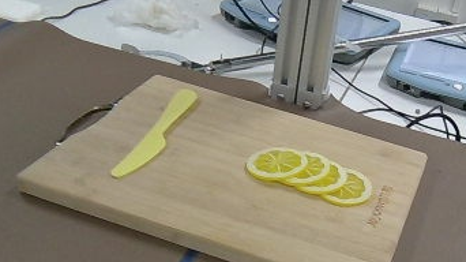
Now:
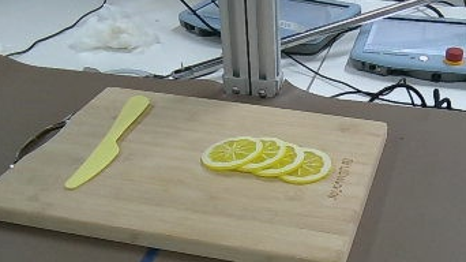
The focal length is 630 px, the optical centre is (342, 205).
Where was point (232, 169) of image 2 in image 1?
[275, 181]
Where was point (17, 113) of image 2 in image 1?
[62, 88]
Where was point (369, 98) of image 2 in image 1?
[406, 122]
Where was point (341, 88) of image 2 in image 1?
[374, 103]
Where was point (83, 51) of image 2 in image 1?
[122, 25]
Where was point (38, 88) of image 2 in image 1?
[85, 63]
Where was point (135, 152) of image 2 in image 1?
[181, 147]
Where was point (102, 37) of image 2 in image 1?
[143, 14]
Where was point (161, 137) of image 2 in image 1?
[206, 135]
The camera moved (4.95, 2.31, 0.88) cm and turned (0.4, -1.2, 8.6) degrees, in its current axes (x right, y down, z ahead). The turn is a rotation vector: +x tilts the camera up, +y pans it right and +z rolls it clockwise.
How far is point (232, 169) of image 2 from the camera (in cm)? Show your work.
Same point in image 1: (275, 181)
Lens distortion: small
Corrected for the turn = (275, 181) rotated by (-0.4, 1.2, -8.6) degrees = (286, 195)
Disparity in x = 286 - 232 = 54 px
Pixels from centre = 286 - 342 = -56 px
Depth = (focal length * move right - pixels from centre * move ahead) / disparity = (630 * 4.95 - (-56) * 0.88) / 54 = (3118.5 - (-49.28)) / 54 = 3167.78 / 54 = 58.7 cm
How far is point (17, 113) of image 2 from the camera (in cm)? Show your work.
Same point in image 1: (62, 88)
Lens distortion: small
Corrected for the turn = (62, 88) rotated by (-0.4, 1.2, -8.6) degrees = (64, 135)
Disparity in x = 64 - 17 = 47 px
Pixels from centre = 64 - 342 = -278 px
Depth = (focal length * move right - pixels from centre * move ahead) / disparity = (630 * 4.95 - (-278) * 0.88) / 47 = (3118.5 - (-244.64)) / 47 = 3363.14 / 47 = 71.6 cm
